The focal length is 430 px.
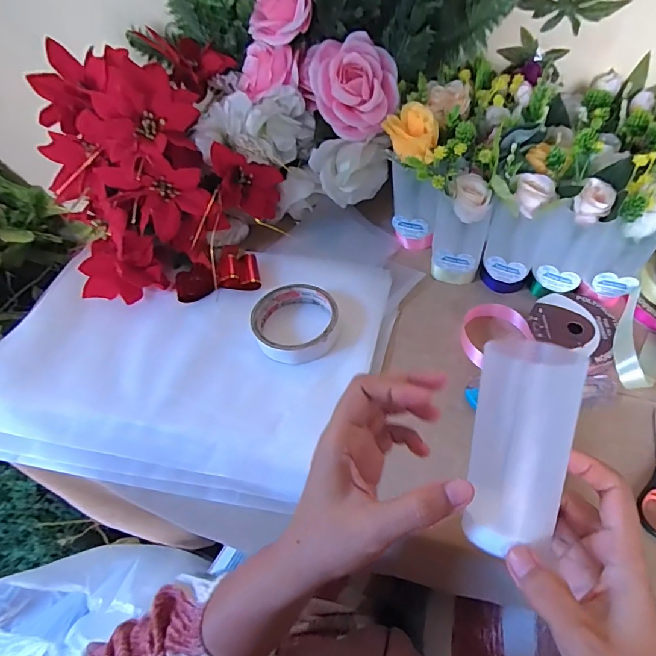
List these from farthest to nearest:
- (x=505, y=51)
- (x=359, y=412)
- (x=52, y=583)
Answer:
(x=52, y=583) → (x=505, y=51) → (x=359, y=412)

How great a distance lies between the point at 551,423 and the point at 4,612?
76.9 cm

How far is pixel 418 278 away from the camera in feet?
1.66

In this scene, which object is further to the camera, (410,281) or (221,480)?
(410,281)

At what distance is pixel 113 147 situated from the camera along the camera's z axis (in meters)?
0.47

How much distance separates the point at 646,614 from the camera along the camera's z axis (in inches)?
7.50

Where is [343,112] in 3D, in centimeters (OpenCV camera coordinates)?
(2.2, -23.0, 48.3)

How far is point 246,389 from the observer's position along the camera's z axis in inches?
16.90

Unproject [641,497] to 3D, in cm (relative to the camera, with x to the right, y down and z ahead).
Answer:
(26.2, 14.1, 31.7)

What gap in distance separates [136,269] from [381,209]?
0.951ft

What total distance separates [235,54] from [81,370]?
16.00 inches

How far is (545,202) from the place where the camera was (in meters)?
0.40

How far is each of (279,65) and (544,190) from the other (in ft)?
1.06

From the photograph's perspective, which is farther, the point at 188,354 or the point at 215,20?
the point at 215,20

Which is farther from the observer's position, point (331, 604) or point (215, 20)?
point (215, 20)

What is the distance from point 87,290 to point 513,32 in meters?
0.55

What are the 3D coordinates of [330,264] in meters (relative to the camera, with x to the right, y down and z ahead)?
(0.008, -0.074, 0.528)

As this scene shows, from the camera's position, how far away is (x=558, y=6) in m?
0.45

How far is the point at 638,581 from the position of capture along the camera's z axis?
0.644 ft

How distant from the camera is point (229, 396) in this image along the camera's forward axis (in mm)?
424

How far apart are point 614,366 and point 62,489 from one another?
0.63 metres

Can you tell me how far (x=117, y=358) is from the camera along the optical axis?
1.565 feet

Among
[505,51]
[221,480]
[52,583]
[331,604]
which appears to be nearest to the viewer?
[221,480]
